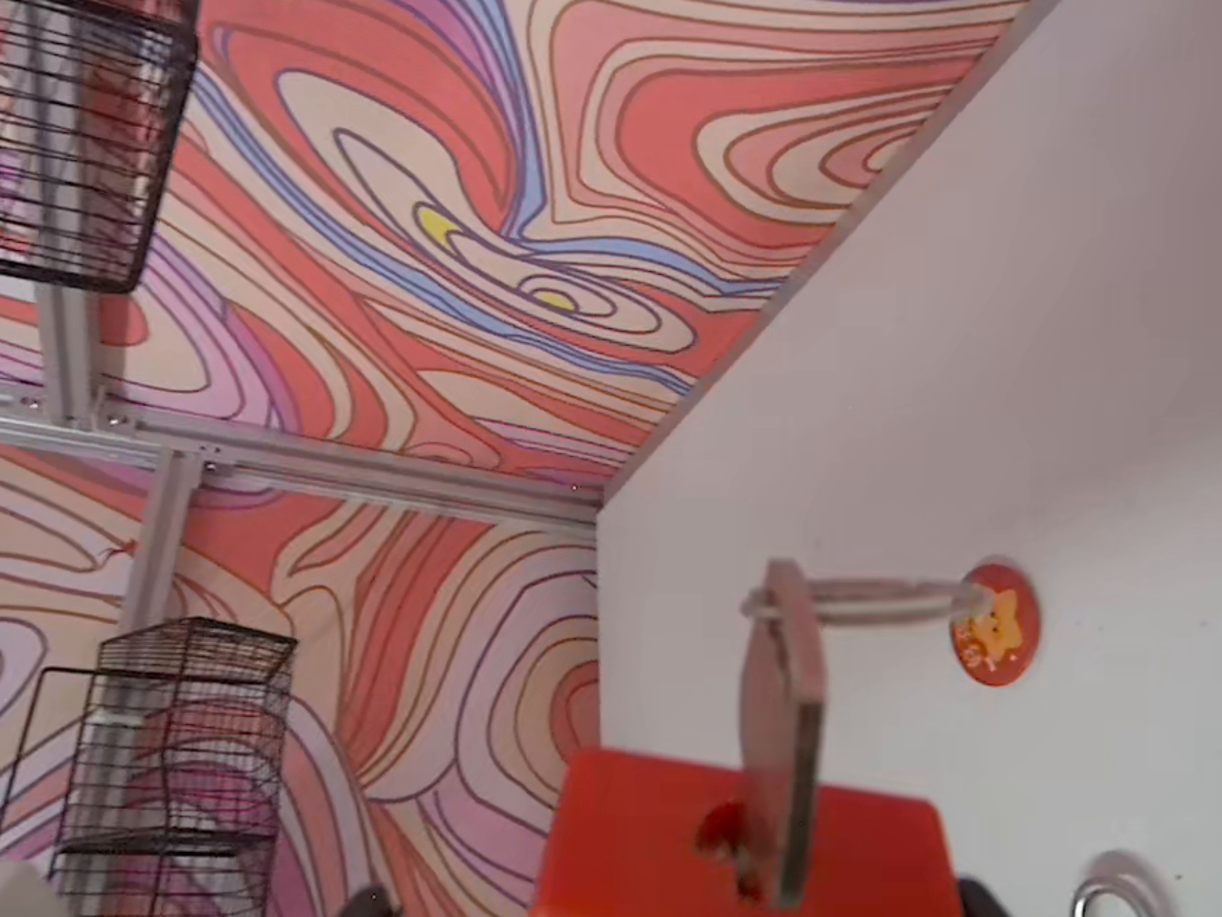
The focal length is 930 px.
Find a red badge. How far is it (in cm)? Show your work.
Position in the image: (996, 643)
Edges: (979, 681), (1015, 569)
Size in pixels = √((1015 - 979)² + (681 - 569)²) = 118 px
True size ≈ 5.0 cm
Distance = focal length × true size / size in pixels = 930 × 5.0 / 118 = 39.4 cm
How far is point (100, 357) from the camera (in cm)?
73.8
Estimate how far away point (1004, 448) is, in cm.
43.3
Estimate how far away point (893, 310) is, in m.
0.53
